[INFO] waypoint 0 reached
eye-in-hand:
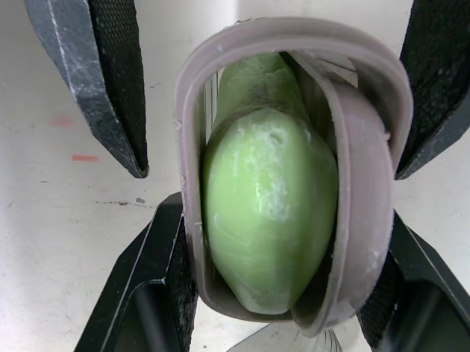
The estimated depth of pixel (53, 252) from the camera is 5.4 inches.
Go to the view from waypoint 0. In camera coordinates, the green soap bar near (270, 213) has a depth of 2.1 inches.
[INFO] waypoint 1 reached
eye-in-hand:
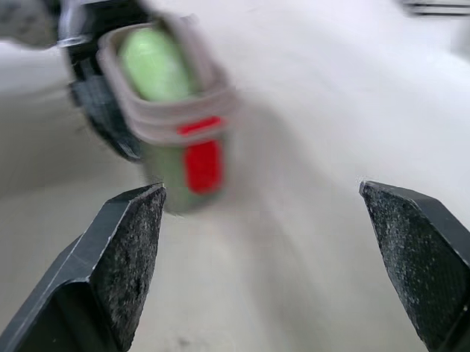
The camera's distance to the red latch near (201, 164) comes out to 5.4 inches.
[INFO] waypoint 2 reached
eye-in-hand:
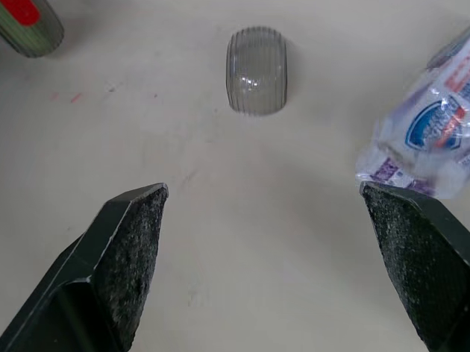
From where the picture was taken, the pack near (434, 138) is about 5.4 inches away.
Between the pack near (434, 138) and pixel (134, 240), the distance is 5.6 inches.
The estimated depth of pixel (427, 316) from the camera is 2.7 inches.
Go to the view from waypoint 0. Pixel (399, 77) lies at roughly 2.4 inches from the camera.
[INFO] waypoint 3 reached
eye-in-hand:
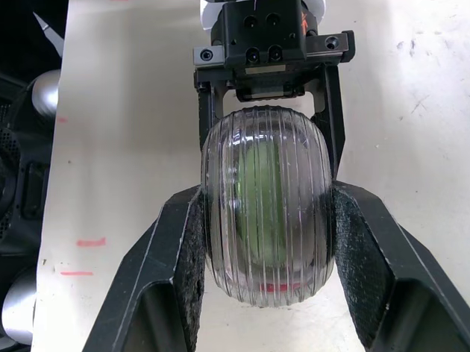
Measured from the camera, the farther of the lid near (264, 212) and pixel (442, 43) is pixel (442, 43).
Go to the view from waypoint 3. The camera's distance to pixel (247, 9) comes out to 4.4 inches.
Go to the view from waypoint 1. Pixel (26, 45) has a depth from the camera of 9.2 inches.
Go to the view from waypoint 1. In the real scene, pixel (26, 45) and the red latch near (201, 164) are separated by 8.1 inches, point to point.
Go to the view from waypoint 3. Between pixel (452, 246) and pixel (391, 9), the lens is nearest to pixel (452, 246).
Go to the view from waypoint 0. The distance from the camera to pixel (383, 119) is 2.6 inches.
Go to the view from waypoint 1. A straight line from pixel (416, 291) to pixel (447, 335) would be 0.5 inches long.
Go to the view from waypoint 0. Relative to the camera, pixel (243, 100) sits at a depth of 2.7 inches.
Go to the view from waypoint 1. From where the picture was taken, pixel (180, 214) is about 6.7 inches away.
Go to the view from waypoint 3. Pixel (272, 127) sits 3.5 inches from the camera.
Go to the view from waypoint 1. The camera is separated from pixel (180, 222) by 6.6 inches.
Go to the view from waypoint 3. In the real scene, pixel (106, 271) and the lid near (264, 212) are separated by 6.1 inches, point to point.
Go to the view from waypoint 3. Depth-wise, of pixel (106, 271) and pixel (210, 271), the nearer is pixel (210, 271).
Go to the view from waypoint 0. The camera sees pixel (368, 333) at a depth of 2.7 inches.
